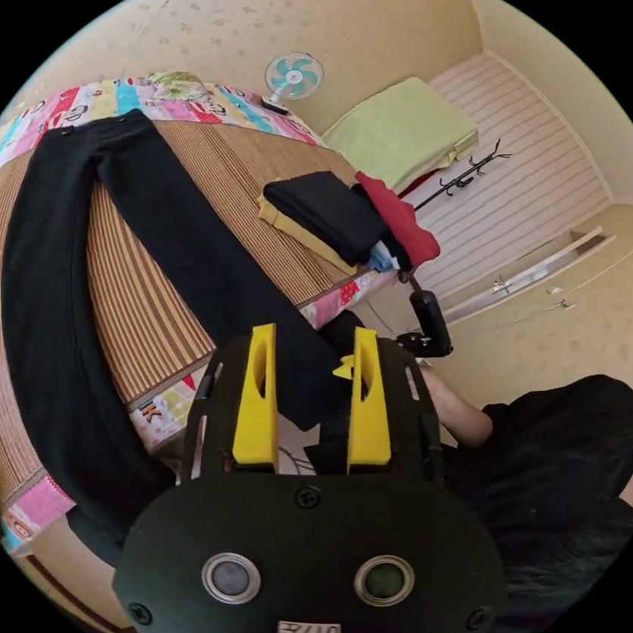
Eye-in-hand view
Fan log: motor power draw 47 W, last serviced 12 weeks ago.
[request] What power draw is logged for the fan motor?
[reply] The logged motor power draw is 47 W.
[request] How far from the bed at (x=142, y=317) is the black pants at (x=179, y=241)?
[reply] approx. 5.7 in
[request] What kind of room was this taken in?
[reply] It looks like a bedroom.
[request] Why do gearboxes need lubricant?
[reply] Lubricant cuts friction and wear between the gear teeth and helps carry away heat.
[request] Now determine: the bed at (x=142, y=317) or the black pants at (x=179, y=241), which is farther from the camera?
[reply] the black pants
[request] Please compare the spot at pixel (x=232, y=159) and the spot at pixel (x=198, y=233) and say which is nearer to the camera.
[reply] the spot at pixel (x=198, y=233)
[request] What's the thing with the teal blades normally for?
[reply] Moving air to cool people
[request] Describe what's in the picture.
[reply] A gripper with yellow fingers is in front of a bed where black trousers are laid out beside a pile of folded clothes, with a fan behind and a person in dark clothing on the right.
